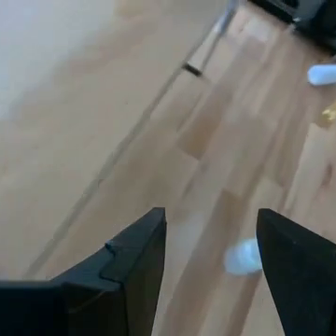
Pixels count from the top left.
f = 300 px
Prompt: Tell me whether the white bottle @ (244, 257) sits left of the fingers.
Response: nope

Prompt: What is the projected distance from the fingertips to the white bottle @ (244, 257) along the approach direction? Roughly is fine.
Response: 0.17 m

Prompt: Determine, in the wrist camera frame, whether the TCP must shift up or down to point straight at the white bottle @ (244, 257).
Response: down

